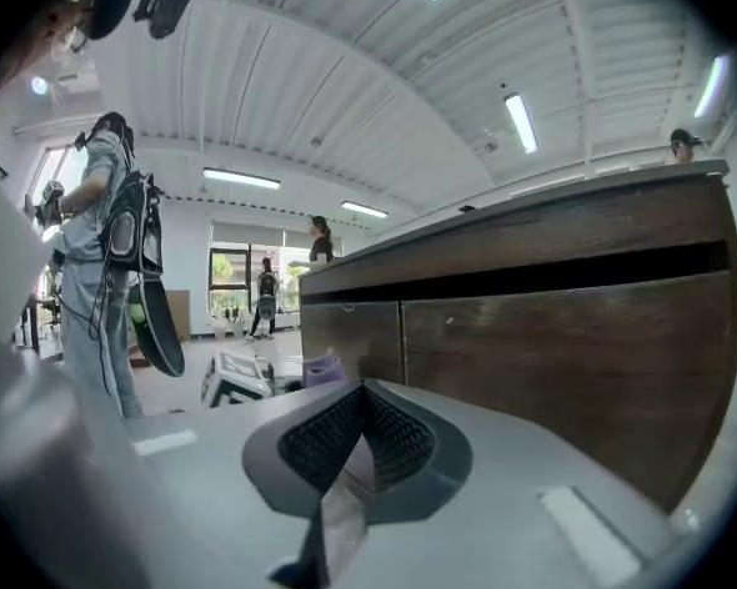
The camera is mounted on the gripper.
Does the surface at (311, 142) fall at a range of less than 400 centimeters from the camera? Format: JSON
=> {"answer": true}
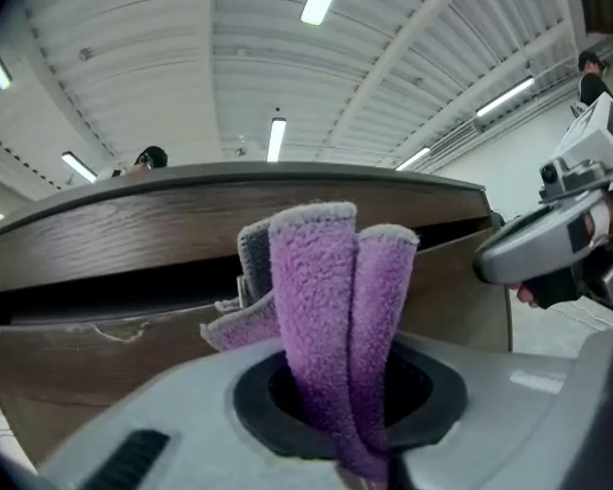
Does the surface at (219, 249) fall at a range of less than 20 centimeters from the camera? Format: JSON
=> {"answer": true}
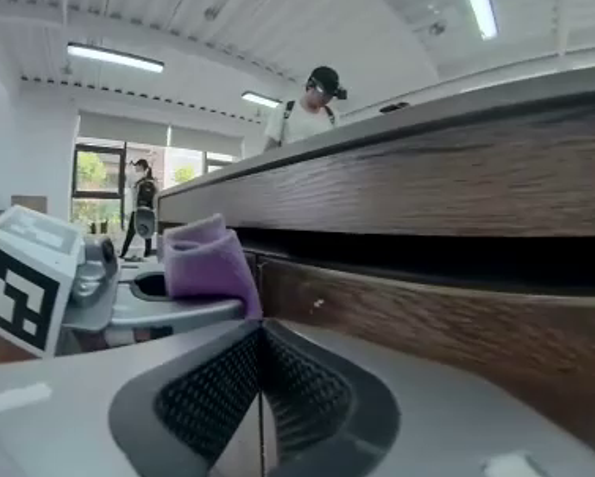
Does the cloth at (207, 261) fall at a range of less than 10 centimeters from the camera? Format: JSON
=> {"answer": false}
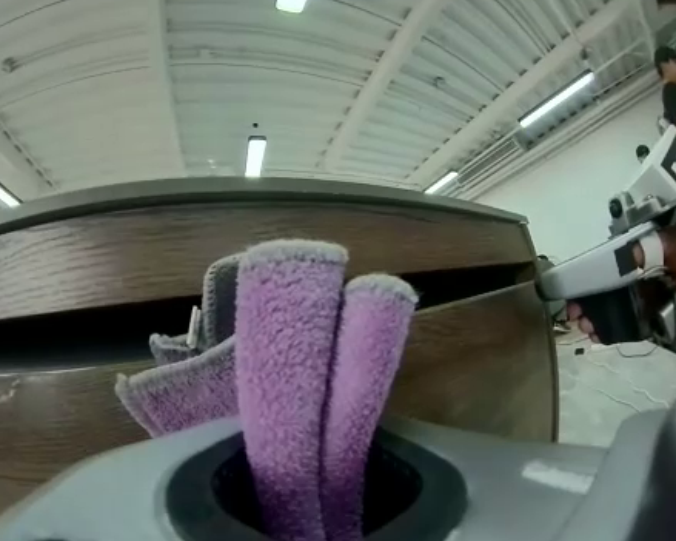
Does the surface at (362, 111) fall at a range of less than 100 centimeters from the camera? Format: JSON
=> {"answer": false}
